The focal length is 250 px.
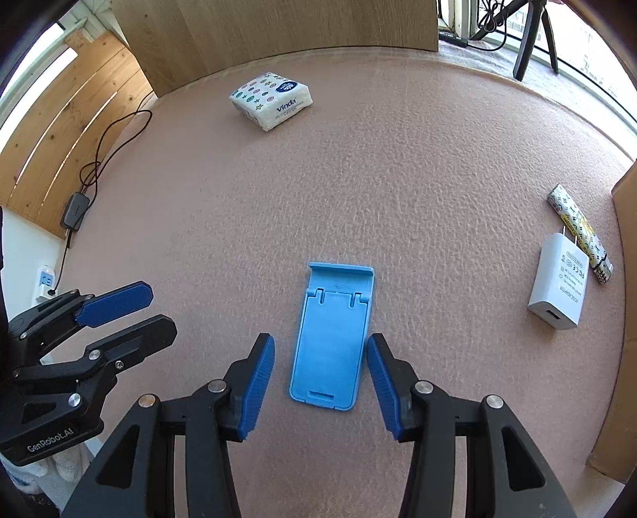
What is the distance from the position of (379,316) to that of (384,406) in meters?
0.057

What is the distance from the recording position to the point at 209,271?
0.165 m

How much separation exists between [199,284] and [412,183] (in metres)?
0.165

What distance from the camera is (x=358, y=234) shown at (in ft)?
0.477

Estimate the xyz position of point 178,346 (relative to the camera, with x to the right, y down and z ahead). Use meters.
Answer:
(-0.104, 0.051, 0.155)

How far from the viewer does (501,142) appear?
13.8cm

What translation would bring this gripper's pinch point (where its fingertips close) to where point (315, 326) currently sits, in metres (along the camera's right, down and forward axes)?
(-0.004, -0.009, 0.002)

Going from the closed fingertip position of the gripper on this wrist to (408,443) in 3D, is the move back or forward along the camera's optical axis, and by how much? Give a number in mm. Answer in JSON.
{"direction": "back", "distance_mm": 24}

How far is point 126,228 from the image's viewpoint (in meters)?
0.216

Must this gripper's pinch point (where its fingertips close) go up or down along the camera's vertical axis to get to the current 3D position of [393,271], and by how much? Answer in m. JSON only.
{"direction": "up", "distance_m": 0.039}

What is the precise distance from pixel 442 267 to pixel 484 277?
2.7 cm

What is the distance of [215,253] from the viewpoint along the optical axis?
16.8cm

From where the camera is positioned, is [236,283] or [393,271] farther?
[236,283]

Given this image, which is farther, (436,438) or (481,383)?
(481,383)

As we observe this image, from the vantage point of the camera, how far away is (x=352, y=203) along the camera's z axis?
0.152 metres

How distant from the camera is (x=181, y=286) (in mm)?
168

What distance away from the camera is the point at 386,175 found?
152 mm

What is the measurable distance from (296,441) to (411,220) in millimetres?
149

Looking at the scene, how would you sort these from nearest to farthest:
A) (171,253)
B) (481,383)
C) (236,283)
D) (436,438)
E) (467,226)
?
(436,438) → (481,383) → (467,226) → (236,283) → (171,253)

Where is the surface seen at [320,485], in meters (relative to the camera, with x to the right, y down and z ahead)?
(0.000, 0.124, 0.107)

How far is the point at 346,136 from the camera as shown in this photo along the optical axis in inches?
6.70

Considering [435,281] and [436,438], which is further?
[435,281]

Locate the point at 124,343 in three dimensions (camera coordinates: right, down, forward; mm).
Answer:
(-97, 33, 90)

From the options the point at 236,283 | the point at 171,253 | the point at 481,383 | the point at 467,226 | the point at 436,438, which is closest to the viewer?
the point at 436,438

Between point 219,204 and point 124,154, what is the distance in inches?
13.12

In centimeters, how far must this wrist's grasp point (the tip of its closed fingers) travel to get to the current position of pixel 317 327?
1.0

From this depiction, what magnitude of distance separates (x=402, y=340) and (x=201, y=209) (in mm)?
182
